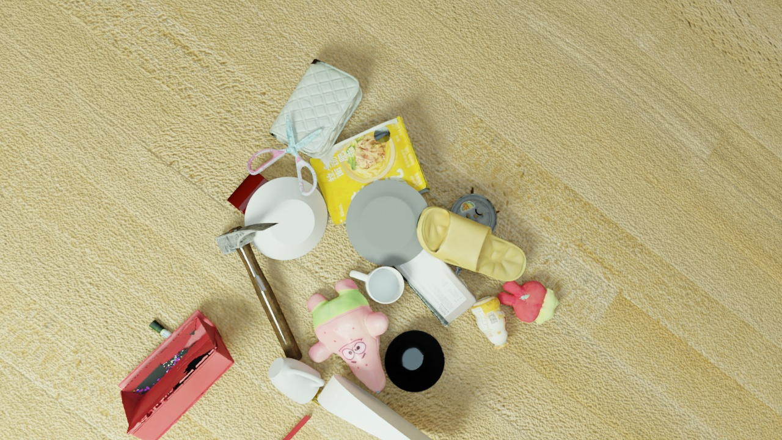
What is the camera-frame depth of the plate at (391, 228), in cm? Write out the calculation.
Edge pixels: (386, 179), (386, 265)
Actual span across the view ~ 17.7 cm
Span in pixels = 265 - 179 = 86 px
Focal length ~ 560 px
Distance from the camera = focal length * actual span / span in pixels = 560 * 17.7 / 86 = 115.3 cm
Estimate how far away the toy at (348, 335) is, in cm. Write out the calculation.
Edge pixels: (341, 279), (380, 391)
Actual span across the view ~ 23.9 cm
Span in pixels = sqrt((380 - 341)**2 + (391 - 279)**2) = 119 px
Distance from the camera = focal length * actual span / span in pixels = 560 * 23.9 / 119 = 112.5 cm
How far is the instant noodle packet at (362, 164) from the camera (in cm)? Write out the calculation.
Edge pixels: (320, 190), (415, 152)
Actual span across the view ~ 21.7 cm
Span in pixels = sqrt((415 - 320)**2 + (190 - 152)**2) = 102 px
Distance from the camera = focal length * actual span / span in pixels = 560 * 21.7 / 102 = 119.1 cm
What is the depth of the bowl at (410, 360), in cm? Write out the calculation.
Edge pixels: (414, 329), (414, 392)
Actual span across the view ~ 12.9 cm
Span in pixels = 392 - 329 = 63 px
Distance from the camera = focal length * actual span / span in pixels = 560 * 12.9 / 63 = 114.7 cm
